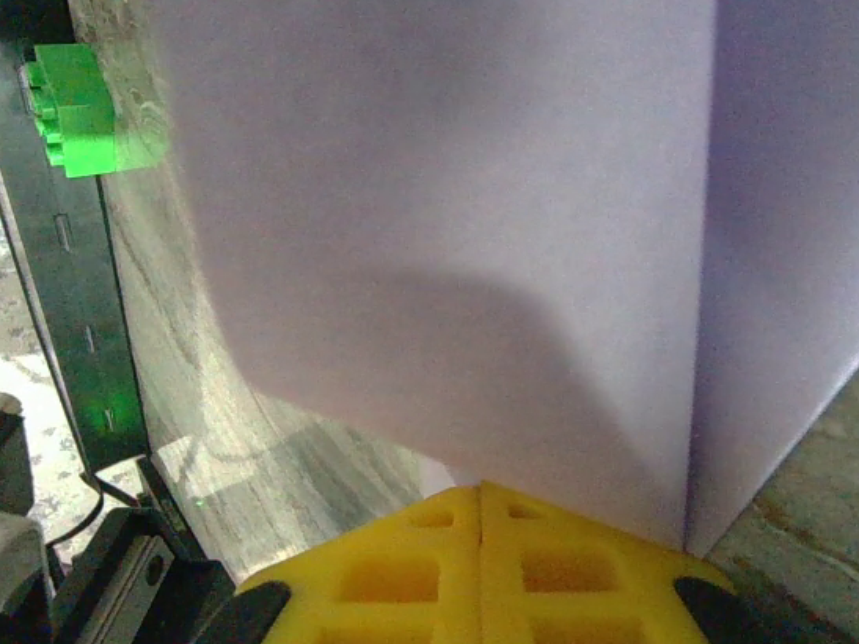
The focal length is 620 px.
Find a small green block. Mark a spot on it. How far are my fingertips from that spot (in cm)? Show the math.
Where the fingertips would meet: at (483, 514), depth ~ 9.3 cm
Small green block: at (71, 99), depth ~ 24.0 cm
Forward = object depth - fingertip depth = 24.0 - 9.3 = 14.7 cm
Right of the fingertips ~ -16.1 cm
Down from the fingertips ~ -10.8 cm
Straight-line distance = sqrt(forward**2 + right**2 + down**2) = sqrt(14.7**2 + (-16.1)**2 + (-10.8)**2) = 24.3 cm
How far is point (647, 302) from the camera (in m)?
0.062
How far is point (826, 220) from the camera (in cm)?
4.8
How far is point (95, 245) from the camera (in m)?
0.338
